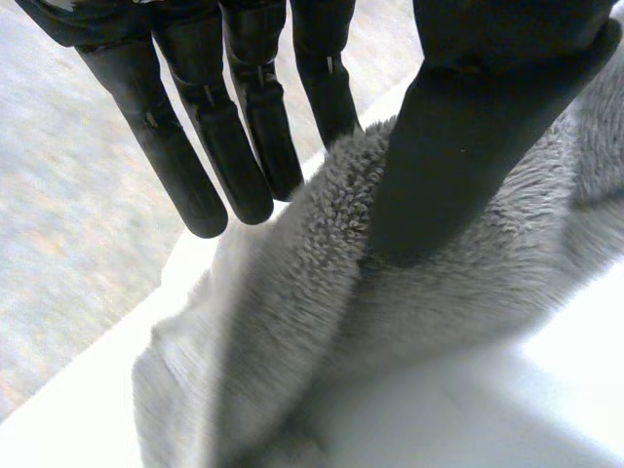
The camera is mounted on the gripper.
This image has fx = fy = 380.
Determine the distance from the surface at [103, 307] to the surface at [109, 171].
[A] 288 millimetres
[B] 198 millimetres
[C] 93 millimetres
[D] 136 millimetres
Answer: B
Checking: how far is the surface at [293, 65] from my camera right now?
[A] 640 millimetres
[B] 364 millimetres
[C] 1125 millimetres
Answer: A
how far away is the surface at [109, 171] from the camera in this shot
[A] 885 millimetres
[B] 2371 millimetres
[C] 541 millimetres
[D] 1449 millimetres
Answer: C
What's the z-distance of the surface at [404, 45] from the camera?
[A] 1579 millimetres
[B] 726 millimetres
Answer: B
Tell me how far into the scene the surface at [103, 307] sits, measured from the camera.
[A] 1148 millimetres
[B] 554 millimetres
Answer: B
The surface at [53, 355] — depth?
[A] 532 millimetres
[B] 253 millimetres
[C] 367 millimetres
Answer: A
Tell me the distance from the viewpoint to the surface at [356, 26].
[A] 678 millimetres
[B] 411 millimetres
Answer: A
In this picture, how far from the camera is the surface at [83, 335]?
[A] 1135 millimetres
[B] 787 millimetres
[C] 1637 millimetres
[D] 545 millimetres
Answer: D
